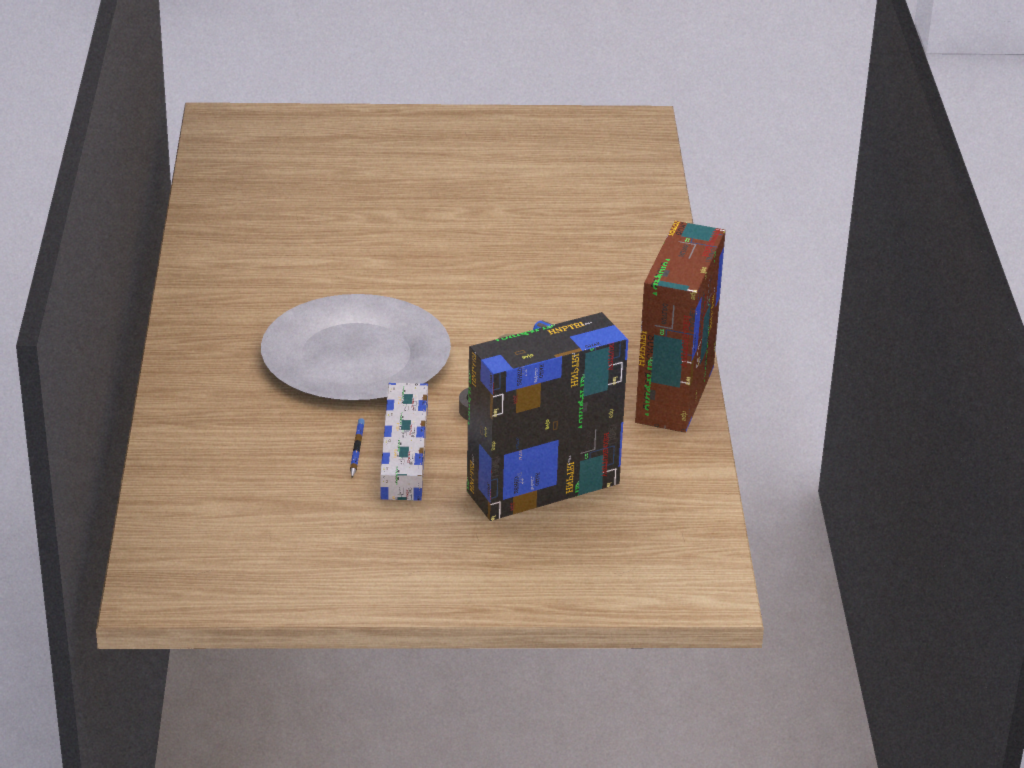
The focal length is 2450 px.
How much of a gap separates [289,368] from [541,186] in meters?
0.56

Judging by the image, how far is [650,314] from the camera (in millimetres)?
2822

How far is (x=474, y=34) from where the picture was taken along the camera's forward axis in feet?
17.43

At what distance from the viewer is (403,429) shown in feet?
9.29

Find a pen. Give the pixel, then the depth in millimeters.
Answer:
(357, 446), 2850 millimeters

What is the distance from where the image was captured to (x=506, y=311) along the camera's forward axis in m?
3.11

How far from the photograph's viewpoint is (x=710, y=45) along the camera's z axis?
5296 millimetres

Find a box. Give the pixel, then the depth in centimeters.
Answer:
(404, 442), 281.0 centimeters

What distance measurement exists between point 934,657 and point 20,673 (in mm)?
1352

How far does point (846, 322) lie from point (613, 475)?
1030 mm

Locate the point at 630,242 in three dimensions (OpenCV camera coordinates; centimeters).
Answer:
(15.7, -18.8, 325.2)

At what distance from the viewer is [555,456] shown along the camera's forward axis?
2744mm

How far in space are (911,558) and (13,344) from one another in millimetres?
1780

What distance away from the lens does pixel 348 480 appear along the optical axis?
2.81 metres

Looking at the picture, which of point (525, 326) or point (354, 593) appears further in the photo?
point (525, 326)

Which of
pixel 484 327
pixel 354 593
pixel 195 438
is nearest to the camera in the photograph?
pixel 354 593

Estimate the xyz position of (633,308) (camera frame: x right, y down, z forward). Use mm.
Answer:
(155, -96, 3120)

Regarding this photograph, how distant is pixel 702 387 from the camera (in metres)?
2.96

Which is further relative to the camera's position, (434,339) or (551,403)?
(434,339)
